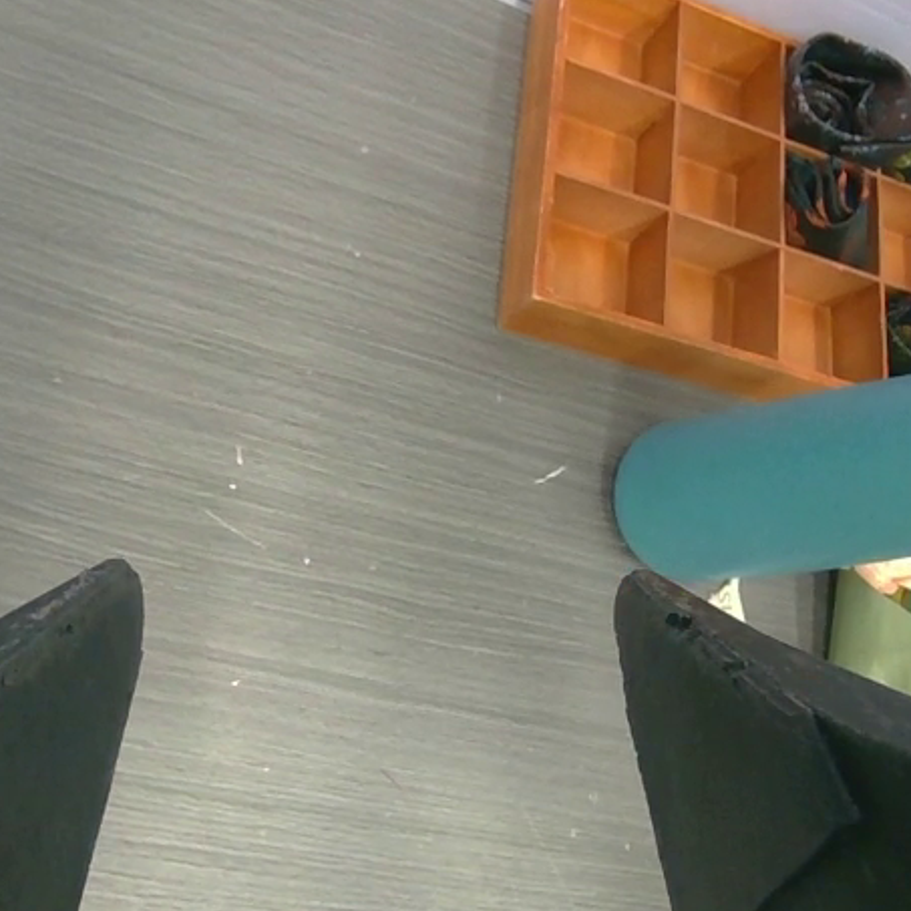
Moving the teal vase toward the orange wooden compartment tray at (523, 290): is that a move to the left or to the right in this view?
Left.
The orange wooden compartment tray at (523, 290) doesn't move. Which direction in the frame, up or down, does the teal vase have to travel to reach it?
Up.
